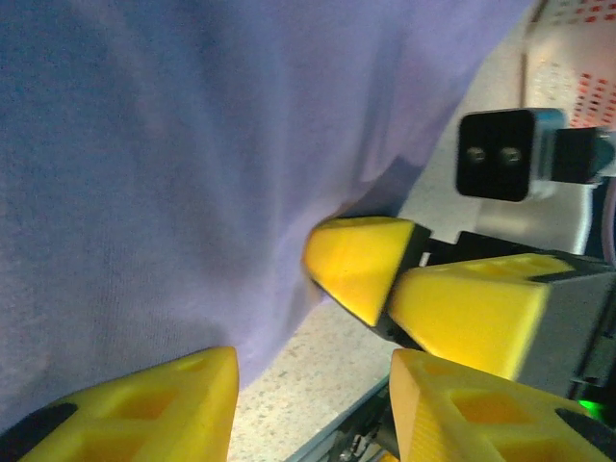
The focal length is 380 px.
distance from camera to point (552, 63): 13.9 in
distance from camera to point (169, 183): 4.0 in
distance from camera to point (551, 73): 14.4 in
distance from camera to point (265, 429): 9.5 in
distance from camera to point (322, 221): 6.9 in
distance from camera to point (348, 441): 15.1 in
